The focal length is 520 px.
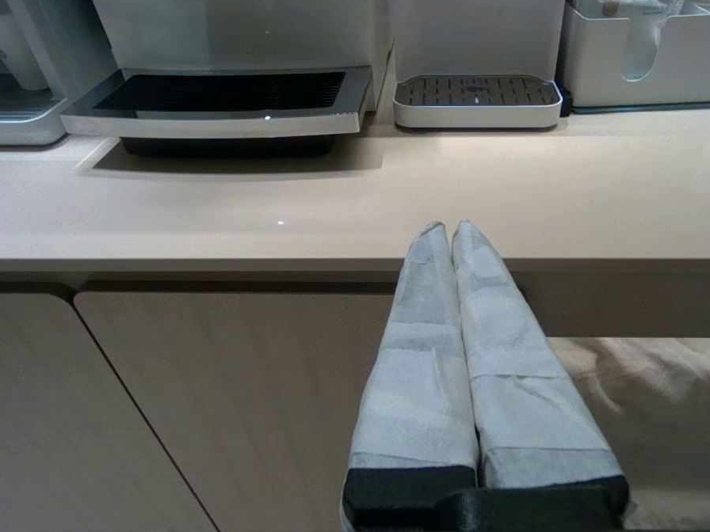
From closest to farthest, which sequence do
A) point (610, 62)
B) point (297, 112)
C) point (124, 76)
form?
1. point (297, 112)
2. point (610, 62)
3. point (124, 76)

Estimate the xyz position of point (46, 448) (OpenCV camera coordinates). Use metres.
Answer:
(-0.384, 0.230, 0.684)

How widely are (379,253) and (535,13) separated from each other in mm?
366

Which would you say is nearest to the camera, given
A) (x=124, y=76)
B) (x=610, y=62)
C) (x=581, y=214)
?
(x=581, y=214)

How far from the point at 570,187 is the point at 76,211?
0.47 m

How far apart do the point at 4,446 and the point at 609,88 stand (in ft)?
2.83

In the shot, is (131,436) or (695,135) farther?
(131,436)

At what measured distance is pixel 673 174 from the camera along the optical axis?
0.48 m

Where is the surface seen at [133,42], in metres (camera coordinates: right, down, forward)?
(-0.244, -0.249, 0.602)

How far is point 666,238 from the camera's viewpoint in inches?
16.03

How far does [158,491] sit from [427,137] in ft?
1.96

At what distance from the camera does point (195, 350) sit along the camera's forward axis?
1.692 feet

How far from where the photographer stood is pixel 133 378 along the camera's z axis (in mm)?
559

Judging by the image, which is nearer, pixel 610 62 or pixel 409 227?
pixel 409 227

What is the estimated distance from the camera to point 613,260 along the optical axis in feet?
1.30

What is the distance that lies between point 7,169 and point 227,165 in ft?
0.79

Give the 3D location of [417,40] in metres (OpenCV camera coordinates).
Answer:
(0.075, -0.267, 0.611)

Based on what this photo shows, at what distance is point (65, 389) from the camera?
59.0cm

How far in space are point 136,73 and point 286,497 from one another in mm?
571

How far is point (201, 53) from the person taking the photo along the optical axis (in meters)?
0.60

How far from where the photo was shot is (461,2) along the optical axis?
0.58 metres

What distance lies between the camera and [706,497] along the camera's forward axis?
70.2cm

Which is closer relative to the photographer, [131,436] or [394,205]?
[394,205]
